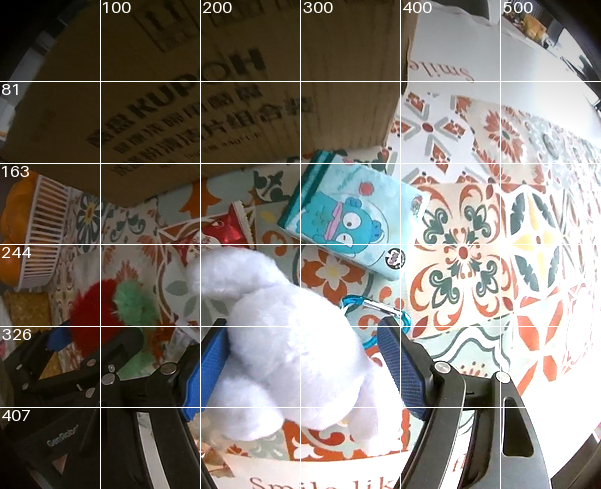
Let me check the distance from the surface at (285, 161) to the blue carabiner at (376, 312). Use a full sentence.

The surface at (285, 161) and the blue carabiner at (376, 312) are 4.7 inches apart.

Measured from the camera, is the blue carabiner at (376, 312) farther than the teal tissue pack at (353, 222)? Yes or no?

yes

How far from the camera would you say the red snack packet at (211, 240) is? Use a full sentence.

The camera's distance to the red snack packet at (211, 240) comes out to 5.4 inches.

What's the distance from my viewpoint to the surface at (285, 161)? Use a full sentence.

The surface at (285, 161) has a depth from the camera of 6.1 inches.

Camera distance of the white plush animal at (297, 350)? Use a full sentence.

From the look of it, the white plush animal at (297, 350) is 3.5 inches from the camera.

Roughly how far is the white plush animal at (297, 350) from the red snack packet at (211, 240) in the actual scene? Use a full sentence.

The direct distance between the white plush animal at (297, 350) and the red snack packet at (211, 240) works out to 3.5 inches.

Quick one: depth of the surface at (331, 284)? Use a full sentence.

The distance between the lens and the surface at (331, 284) is 5.6 inches.

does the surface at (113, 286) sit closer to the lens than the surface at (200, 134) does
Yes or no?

no

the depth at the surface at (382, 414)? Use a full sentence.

Along the camera's viewing axis, the surface at (382, 414) is 3.5 inches out.

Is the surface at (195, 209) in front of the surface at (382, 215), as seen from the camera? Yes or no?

no

